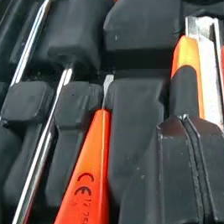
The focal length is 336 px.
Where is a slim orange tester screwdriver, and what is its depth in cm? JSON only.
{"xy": [82, 210], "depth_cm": 10.2}
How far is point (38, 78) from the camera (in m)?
0.153
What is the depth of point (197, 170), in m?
0.065
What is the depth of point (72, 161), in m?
0.117
